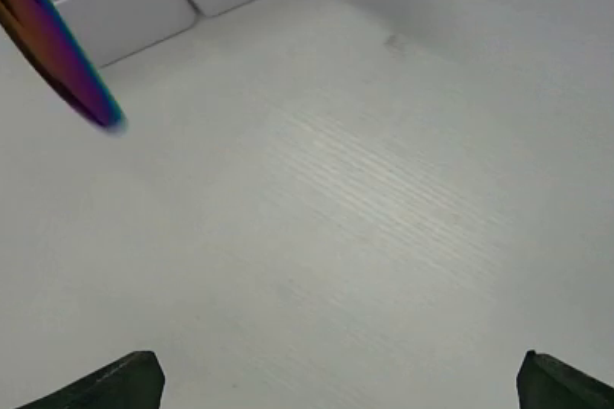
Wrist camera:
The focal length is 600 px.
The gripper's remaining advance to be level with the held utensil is 86 mm.
